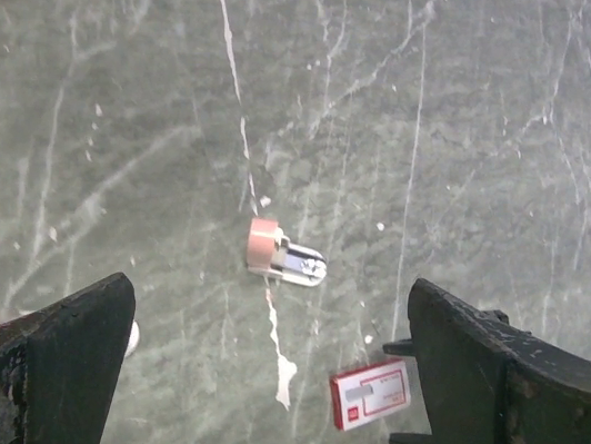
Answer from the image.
depth from camera for the point at (332, 335)
A rough figure will do. Use a full sentence.

The z-distance from the camera to the point at (332, 335) is 374 mm.

How far does the point at (547, 355) lie from the point of view of this shot? A rough figure will do. Use a full sentence.

In camera coordinates, the point at (547, 355) has a depth of 85 mm.

What's the length of the vector from the point at (214, 351) to the point at (331, 59)? A rough figure will do. Use a full sentence.

Between the point at (214, 351) and the point at (331, 59), the distance is 254 mm.

Give me the direct distance from the point at (449, 365) to the point at (332, 335). A rough figure will do. Use a full sentence.

The point at (449, 365) and the point at (332, 335) sit about 271 mm from each other.

Depth of the point at (267, 18) minus depth of the point at (214, 351)? A rough figure will do. Use a full sentence.

Behind the point at (214, 351), at a greater camera distance, sits the point at (267, 18), by 55 mm.

how far away is the point at (331, 59) from the camera in this shot
A rough figure will do. Use a full sentence.

The point at (331, 59) appears at a camera distance of 407 mm.

i need the depth for the point at (227, 11)
A rough figure will do. Use a full sentence.

In camera coordinates, the point at (227, 11) has a depth of 358 mm.

Find the depth of the point at (449, 365). A rough figure will do. Use a full sentence.

The camera sees the point at (449, 365) at a depth of 108 mm.

